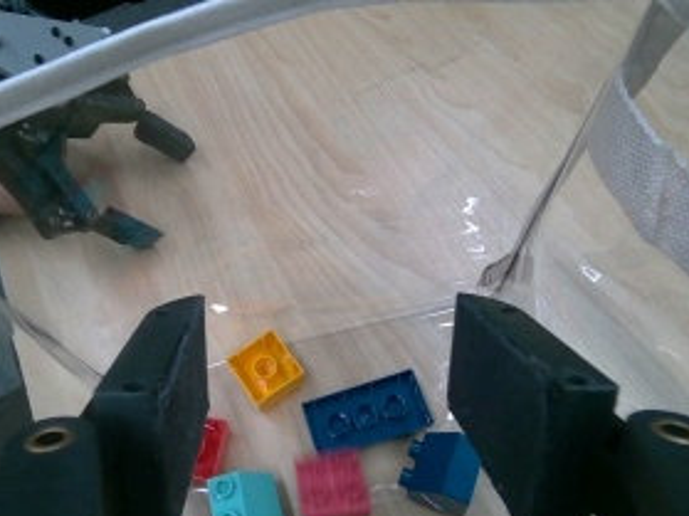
Given a maximum jaw aperture of 1.3 cm, is the dark blue block seen at x=376, y=413 narrow enough to be grasped between the jaws? Reply YES or NO.
=> NO
Taking the small teal two-stud building brick seen at x=245, y=495 as the fixed target, in which direction, right or left, must the dark blue block seen at x=376, y=413 travel within the frame?
=> left
If the robot picked up the dark blue block seen at x=376, y=413, which way would it have to carry it in the image to reach the small teal two-stud building brick seen at x=245, y=495, down or up?
=> down
